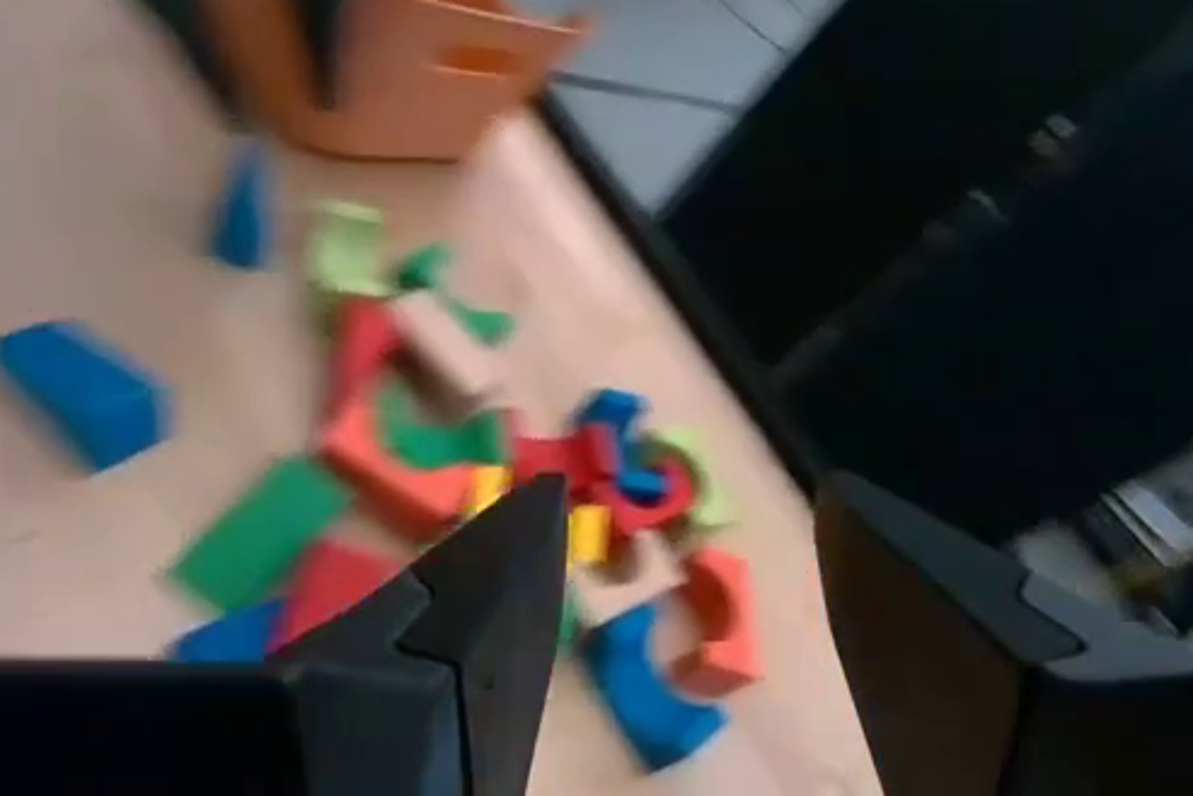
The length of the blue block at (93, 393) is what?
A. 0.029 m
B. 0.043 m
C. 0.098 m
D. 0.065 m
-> D
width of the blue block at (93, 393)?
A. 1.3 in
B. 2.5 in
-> A
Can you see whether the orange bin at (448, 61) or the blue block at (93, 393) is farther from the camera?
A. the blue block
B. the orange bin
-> B
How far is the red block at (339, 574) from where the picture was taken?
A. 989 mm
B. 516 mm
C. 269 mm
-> C
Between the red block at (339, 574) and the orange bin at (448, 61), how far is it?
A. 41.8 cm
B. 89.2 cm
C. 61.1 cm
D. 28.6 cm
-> D
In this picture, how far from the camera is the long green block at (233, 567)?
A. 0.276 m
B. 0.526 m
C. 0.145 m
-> A
